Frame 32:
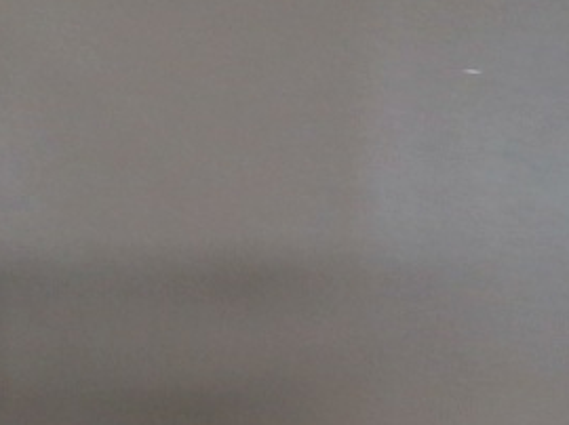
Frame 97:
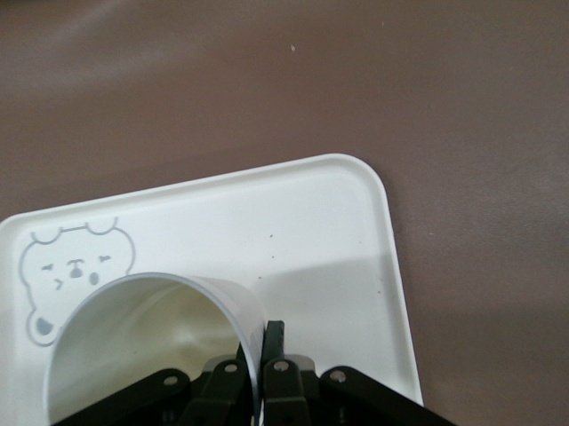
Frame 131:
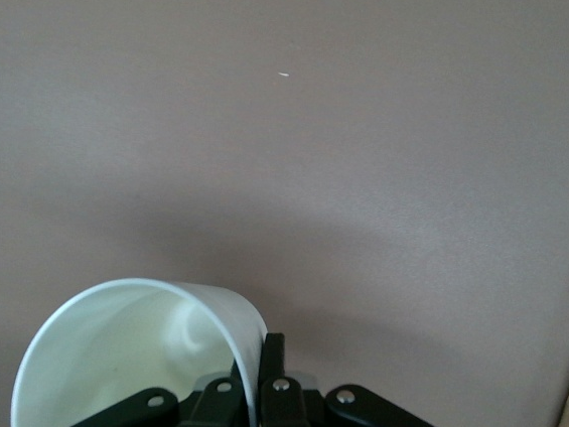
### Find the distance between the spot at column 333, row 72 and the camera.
0.257m

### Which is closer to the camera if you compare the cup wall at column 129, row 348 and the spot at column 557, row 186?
the cup wall at column 129, row 348

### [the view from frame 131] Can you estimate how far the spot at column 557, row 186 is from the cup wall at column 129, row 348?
0.255m

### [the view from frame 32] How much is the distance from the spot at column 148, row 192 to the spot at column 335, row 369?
0.166m

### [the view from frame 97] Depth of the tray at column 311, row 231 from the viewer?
0.231m

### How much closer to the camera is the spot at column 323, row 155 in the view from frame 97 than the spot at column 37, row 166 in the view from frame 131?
0.057m

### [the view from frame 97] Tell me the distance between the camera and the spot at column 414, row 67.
0.233m

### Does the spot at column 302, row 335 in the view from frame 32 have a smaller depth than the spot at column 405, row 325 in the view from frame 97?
no

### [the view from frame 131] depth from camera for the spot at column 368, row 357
0.243m

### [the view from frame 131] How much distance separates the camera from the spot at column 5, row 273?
0.281m

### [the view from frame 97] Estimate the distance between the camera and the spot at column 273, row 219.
0.237m

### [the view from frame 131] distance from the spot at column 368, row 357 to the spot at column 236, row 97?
0.191m

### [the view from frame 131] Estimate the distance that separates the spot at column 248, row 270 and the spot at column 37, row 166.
0.174m

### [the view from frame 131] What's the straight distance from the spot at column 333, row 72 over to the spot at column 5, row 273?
0.272m

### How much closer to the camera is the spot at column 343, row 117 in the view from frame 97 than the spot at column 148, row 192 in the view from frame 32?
0.294m

